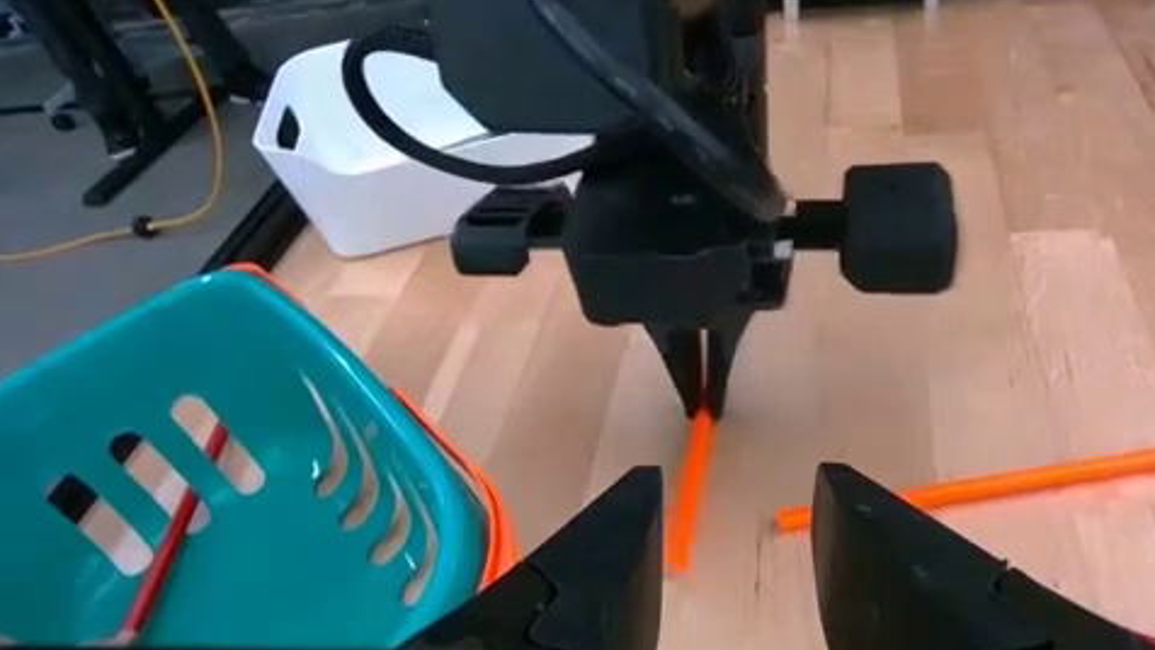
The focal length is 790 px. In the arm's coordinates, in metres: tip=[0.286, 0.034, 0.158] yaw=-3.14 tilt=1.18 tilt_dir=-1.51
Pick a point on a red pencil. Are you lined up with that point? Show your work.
Red pencil: at (168, 539)
Where the gripper would land if lowered straight down: below the picture
Offset right in the picture ≈ -0.247 m
Offset up in the picture ≈ 0.126 m
Picture right, in the arm's axes = (cos(yaw), sin(yaw)) = (cos(-3.14), sin(-3.14)) = (-1.000, -0.002)
Picture up, in the arm's axes = (-sin(yaw), cos(yaw)) = (0.002, -1.000)
Move = offset right × picture right + offset up × picture up = -0.247 × (-1.000, -0.002) + 0.126 × (0.002, -1.000) = (0.247, -0.126) m
Goal = tip + move = (0.286, 0.034) + (0.247, -0.126) = (0.533, -0.092) m
Distance to move = √(0.247² + (-0.126)²) = 0.277 m
Lined up (within 0.02 m)? 0.277 ≥ 0.02, so no
